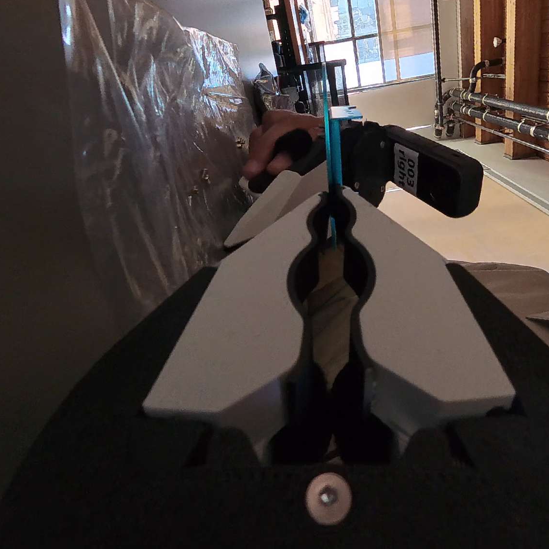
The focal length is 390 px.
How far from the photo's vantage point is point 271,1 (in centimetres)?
364.8

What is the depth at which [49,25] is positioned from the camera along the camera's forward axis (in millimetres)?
114

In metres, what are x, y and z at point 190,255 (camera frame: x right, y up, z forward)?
(-0.037, 0.010, 0.189)

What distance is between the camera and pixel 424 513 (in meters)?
0.050

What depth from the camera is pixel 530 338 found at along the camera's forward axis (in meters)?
0.071

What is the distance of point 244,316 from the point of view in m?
0.085

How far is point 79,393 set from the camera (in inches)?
2.98

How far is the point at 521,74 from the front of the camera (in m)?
3.940

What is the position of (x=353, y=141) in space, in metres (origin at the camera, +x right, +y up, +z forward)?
(0.060, 0.099, 0.273)

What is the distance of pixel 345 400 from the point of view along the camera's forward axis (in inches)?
11.12

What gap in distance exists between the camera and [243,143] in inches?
13.22

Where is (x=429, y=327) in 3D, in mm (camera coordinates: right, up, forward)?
(32, -11, 77)
